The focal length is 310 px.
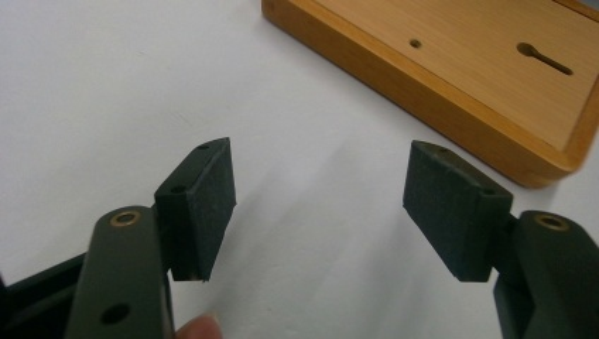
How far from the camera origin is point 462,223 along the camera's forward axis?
0.254 feet

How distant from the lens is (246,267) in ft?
0.370

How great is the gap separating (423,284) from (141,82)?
0.154 metres

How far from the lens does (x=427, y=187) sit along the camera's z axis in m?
0.094

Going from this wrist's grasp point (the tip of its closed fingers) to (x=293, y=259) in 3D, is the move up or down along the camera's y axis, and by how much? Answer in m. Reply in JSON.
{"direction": "down", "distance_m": 0.038}

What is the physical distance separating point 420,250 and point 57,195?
0.144m

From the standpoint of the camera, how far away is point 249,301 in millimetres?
107

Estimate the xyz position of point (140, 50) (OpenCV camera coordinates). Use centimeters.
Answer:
(-8.2, -6.2, 15.8)

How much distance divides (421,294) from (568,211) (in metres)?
0.084

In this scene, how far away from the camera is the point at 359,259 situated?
11.8cm

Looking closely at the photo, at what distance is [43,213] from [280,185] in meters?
0.090

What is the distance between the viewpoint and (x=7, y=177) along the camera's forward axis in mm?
120

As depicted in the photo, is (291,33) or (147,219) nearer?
(147,219)

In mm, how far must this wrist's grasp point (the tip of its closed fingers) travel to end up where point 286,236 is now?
34

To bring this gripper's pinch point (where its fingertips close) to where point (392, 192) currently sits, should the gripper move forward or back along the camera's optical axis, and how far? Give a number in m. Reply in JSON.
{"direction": "forward", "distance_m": 0.025}

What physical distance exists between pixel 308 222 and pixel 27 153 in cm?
11.9

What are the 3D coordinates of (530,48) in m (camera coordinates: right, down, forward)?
(0.115, -0.060, 0.152)

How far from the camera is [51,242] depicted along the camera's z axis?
110 mm

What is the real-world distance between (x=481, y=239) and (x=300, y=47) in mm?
135

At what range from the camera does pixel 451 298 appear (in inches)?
4.50

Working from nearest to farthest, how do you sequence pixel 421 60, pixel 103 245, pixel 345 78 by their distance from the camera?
pixel 103 245, pixel 421 60, pixel 345 78

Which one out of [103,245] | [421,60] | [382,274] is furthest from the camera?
[421,60]

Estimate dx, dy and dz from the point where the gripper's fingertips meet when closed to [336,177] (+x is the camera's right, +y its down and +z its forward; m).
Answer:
(0.012, 0.008, 0.026)

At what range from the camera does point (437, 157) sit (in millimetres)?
89

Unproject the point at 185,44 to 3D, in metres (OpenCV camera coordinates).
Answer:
(-0.061, -0.067, 0.163)

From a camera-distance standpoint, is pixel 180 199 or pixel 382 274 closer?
pixel 180 199

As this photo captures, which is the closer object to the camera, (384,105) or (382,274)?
(382,274)
